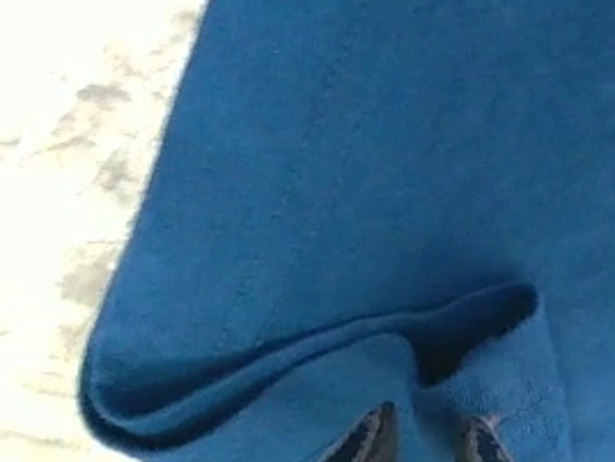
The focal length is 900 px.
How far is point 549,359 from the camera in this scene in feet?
0.519

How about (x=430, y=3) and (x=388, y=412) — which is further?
(x=388, y=412)

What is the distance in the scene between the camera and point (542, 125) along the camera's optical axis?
0.135 metres

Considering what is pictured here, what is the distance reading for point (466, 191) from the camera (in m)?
0.141

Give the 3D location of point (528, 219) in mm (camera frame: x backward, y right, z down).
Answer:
(-144, 36, -2)

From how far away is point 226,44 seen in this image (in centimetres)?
12.8

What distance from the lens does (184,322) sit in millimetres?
156

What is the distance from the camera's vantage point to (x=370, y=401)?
0.547 ft

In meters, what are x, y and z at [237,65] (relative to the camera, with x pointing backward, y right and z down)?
(-0.130, -0.009, -0.022)

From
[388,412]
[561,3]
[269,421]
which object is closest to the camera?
[561,3]

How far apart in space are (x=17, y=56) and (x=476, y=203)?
0.225 feet

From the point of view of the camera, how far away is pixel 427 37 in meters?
0.127

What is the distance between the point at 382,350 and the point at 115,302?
46mm

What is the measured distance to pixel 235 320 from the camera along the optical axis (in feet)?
0.509

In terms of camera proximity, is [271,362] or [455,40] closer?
[455,40]

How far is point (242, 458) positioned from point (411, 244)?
0.057m

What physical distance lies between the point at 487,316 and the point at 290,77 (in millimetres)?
55

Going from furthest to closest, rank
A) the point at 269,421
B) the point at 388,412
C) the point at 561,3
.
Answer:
the point at 269,421 → the point at 388,412 → the point at 561,3

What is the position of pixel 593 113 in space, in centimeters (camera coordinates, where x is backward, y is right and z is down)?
(-13.3, 4.3, -1.8)

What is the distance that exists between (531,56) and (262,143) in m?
0.041

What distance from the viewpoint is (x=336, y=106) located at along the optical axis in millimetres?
133

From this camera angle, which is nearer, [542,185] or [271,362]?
[542,185]

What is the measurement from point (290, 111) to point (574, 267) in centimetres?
5.5
